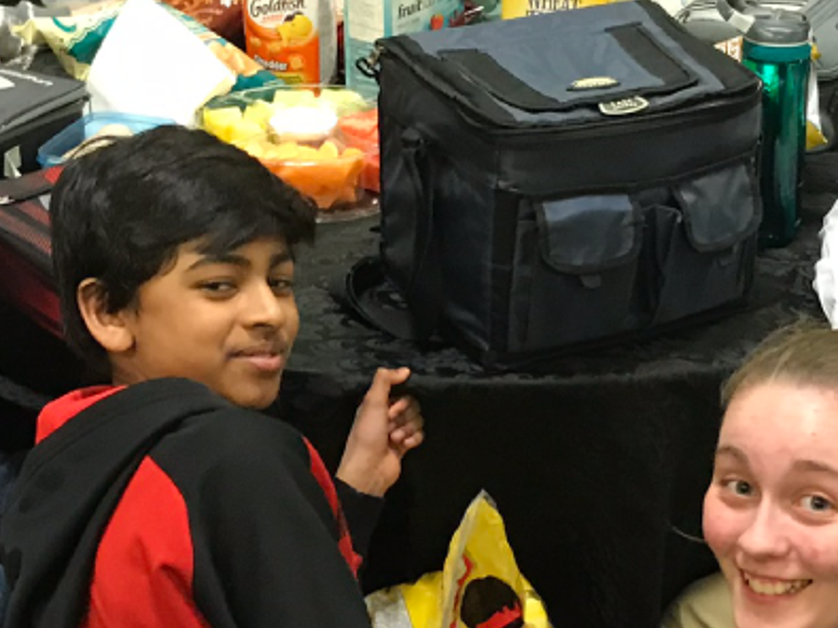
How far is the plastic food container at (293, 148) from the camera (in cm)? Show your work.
Opposite edges: (211, 103), (355, 203)
Physical span ≈ 19.4 cm
Span in pixels = √((355 − 211)² + (203 − 103)²) = 175 px
Focal length ≈ 2050 px
Depth = focal length × physical span ÷ span in pixels = 2050 × 19.4 ÷ 175 = 227.3 cm
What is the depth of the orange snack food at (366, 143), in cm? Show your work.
Opposite edges: (366, 106), (370, 193)
Physical span ≈ 9.9 cm
Span in pixels = √((370 − 366)² + (193 − 106)²) = 87 px
Depth = focal length × physical span ÷ span in pixels = 2050 × 9.9 ÷ 87 = 233.3 cm
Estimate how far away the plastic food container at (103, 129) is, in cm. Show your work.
Opposite edges: (38, 165), (169, 117)
Physical span ≈ 15.5 cm
Span in pixels = √((169 − 38)² + (165 − 117)²) = 140 px
Depth = focal length × physical span ÷ span in pixels = 2050 × 15.5 ÷ 140 = 227.0 cm
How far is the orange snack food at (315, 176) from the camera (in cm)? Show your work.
Opposite edges: (271, 172), (361, 155)
Physical span ≈ 10.0 cm
Span in pixels = √((361 − 271)² + (172 − 155)²) = 92 px
Depth = focal length × physical span ÷ span in pixels = 2050 × 10.0 ÷ 92 = 222.8 cm
